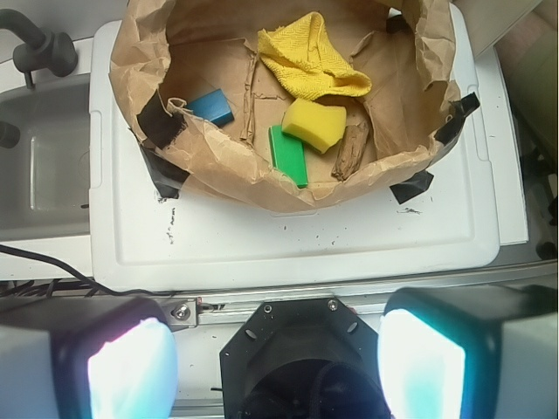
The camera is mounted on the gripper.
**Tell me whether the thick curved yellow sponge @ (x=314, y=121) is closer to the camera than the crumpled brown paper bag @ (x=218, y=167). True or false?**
False.

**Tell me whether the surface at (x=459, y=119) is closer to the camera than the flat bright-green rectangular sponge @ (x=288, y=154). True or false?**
True.

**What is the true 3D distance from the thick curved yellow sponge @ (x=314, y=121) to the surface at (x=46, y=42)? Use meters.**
Approx. 0.298 meters.

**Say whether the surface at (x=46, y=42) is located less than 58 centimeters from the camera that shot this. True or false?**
True.

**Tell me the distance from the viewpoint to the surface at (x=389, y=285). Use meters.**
Approx. 0.273 meters.

